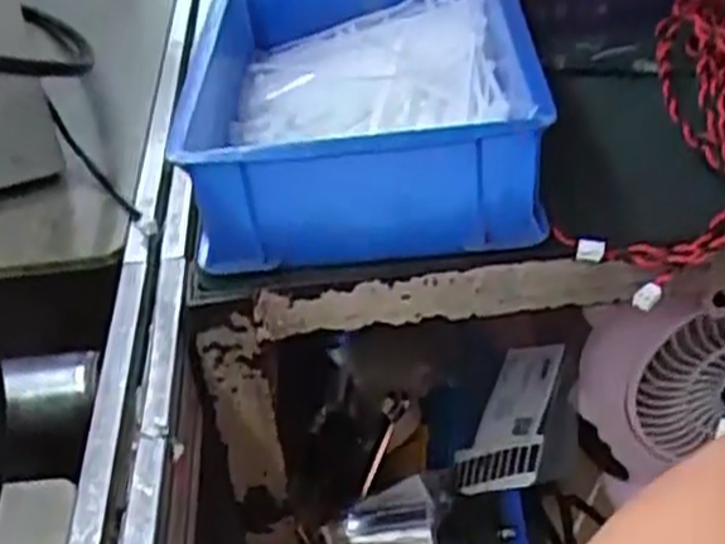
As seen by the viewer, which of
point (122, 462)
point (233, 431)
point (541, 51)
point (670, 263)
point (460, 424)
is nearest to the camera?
point (122, 462)

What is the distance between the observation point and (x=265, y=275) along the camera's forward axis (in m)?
0.543

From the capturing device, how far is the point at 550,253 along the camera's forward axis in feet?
1.811

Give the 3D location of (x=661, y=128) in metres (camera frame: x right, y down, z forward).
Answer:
(0.241, -0.116, 0.779)

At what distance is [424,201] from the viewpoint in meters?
0.528

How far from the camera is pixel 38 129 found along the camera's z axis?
0.668 meters

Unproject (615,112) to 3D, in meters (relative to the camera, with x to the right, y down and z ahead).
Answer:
(0.196, -0.123, 0.747)

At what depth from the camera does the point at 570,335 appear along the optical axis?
0.834 m

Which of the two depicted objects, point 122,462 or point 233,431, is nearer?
point 122,462

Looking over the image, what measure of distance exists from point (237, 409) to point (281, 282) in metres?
0.098

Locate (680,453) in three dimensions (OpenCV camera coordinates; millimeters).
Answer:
(274, 157, 832)

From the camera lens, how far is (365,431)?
0.857 m

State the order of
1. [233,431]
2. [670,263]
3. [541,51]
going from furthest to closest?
[541,51] > [233,431] > [670,263]

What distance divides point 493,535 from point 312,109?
0.388 meters

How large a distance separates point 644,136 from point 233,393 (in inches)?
16.10

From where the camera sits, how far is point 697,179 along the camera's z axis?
83.2cm

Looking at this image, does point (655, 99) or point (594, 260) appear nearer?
point (594, 260)

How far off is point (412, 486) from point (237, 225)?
35.4 cm

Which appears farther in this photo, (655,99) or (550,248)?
(655,99)

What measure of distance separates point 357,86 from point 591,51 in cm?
26.1

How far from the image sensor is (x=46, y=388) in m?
0.542

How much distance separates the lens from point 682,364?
0.787 metres

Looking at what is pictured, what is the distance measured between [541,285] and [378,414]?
13.20 inches
